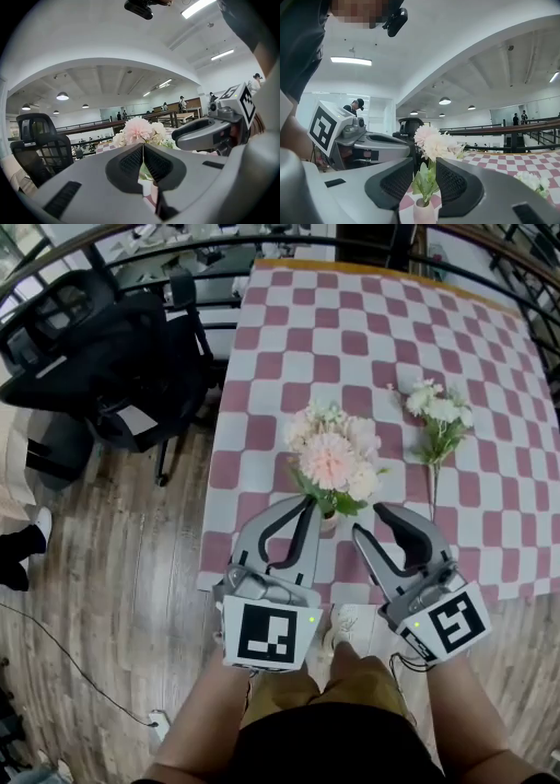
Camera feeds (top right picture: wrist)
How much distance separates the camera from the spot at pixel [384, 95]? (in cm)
339.5 centimetres.
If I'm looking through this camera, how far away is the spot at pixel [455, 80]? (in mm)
3622 millimetres.
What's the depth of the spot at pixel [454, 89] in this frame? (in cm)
444.2 centimetres.
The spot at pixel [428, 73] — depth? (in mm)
1746 millimetres.
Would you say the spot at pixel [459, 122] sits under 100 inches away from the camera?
No.
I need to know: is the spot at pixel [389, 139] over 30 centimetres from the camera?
No.
